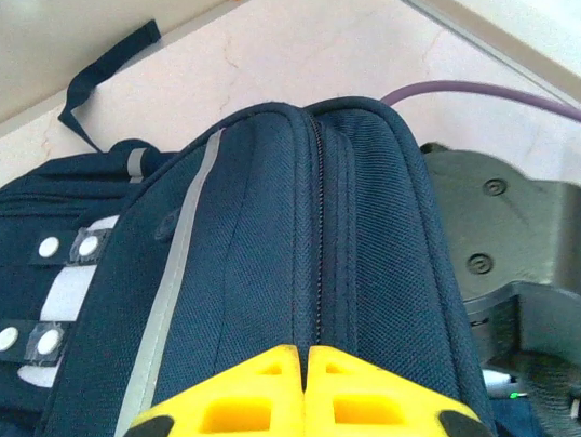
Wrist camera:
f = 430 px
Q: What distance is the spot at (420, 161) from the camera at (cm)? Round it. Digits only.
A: 13
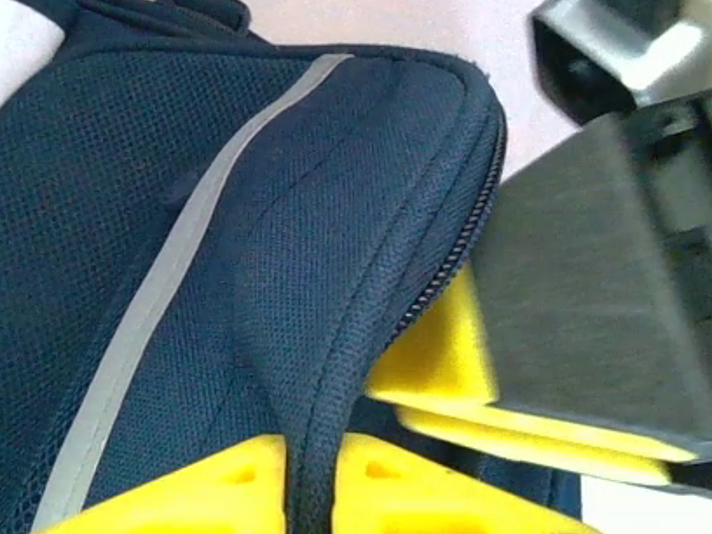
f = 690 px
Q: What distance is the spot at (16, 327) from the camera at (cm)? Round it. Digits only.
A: 18
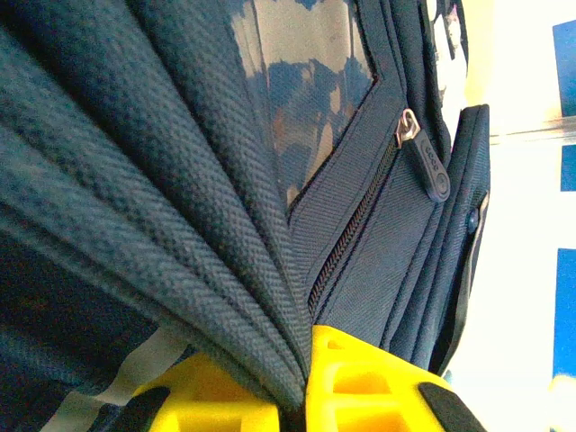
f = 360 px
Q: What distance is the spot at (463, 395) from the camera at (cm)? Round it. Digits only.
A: 67
